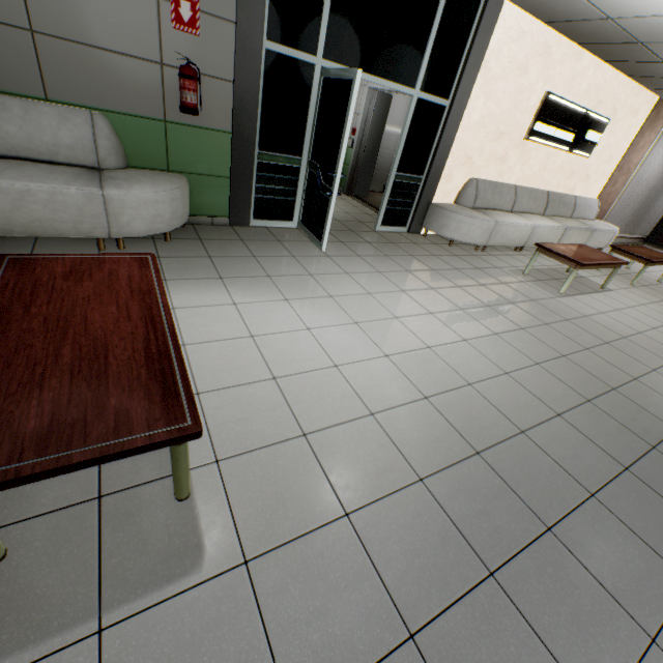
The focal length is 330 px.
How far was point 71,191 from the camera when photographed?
2.86m

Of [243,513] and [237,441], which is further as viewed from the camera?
[237,441]

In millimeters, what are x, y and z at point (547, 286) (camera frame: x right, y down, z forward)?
(3441, -718, 5281)

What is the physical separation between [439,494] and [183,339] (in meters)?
1.97

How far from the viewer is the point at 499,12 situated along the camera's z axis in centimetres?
459

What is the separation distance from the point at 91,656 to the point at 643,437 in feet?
11.8

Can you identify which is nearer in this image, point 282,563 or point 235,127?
point 282,563

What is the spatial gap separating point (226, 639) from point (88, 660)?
424mm

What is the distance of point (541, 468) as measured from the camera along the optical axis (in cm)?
212

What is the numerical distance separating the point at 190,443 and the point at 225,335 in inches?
39.2

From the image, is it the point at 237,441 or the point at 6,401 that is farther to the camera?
the point at 237,441

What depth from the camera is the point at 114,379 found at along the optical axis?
4.40ft

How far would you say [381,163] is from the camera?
869cm

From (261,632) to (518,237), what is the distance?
278 inches

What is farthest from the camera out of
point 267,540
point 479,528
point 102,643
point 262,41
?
point 262,41

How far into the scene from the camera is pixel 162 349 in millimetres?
1538

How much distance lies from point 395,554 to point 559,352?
301 cm

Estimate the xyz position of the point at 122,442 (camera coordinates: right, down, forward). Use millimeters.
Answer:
(-711, 379, 1129)

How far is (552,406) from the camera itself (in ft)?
8.84

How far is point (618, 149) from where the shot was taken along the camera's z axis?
7.86 meters

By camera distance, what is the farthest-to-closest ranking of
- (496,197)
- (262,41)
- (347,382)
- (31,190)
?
(496,197), (262,41), (31,190), (347,382)

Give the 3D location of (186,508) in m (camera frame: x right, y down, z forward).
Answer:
(-0.65, 0.80, 1.50)

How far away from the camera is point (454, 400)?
2.50 meters
